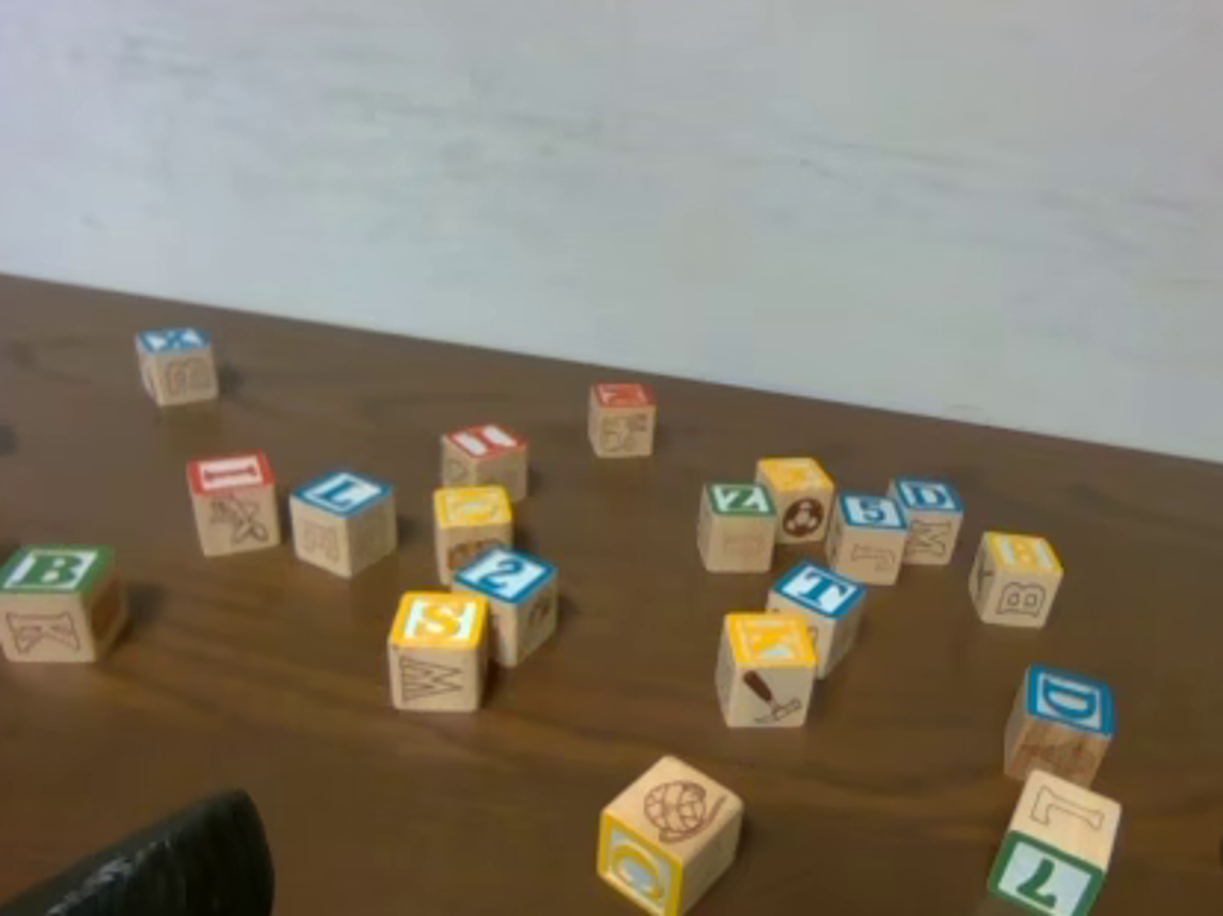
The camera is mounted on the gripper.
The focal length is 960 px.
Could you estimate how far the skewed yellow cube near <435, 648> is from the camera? Maybe 32.2 centimetres.
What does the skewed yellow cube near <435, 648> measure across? Close to 3.0 centimetres.
